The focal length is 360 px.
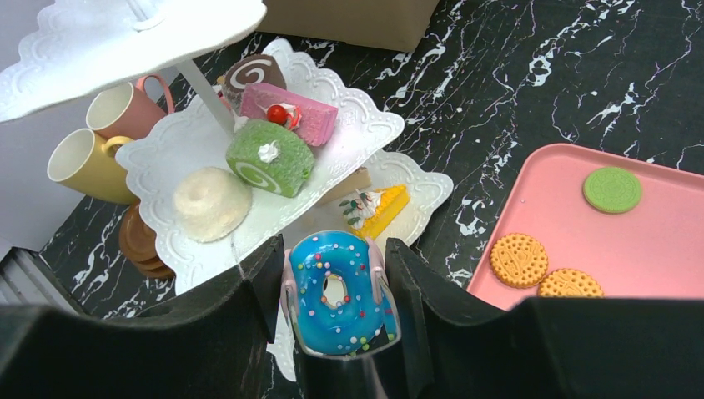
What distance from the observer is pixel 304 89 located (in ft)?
1.025

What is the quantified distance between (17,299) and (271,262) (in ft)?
2.165

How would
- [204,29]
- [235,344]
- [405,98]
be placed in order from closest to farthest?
1. [235,344]
2. [204,29]
3. [405,98]

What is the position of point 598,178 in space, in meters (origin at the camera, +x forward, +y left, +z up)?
(0.329, -0.227, 0.020)

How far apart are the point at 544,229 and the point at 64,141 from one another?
59.9cm

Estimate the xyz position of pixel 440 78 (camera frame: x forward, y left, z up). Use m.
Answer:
(0.449, -0.110, 0.149)

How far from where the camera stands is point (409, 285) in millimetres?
93

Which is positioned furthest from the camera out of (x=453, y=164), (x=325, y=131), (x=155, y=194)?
(x=453, y=164)

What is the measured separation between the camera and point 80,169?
450 mm

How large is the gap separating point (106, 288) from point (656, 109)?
0.681 m

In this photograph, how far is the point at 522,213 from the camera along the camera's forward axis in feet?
1.130

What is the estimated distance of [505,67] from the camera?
1.393ft

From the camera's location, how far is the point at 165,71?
674 millimetres

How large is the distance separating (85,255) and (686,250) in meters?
0.712

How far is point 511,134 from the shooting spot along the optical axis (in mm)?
386

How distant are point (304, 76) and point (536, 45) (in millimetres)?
288

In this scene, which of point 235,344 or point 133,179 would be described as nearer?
point 235,344

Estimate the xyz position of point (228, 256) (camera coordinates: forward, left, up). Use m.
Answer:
(0.269, 0.092, -0.043)

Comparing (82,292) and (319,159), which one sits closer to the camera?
(319,159)

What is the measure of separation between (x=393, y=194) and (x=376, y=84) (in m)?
0.182

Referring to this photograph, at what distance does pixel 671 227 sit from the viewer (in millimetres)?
298

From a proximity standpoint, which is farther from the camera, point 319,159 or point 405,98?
point 405,98

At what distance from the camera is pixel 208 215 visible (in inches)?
10.51
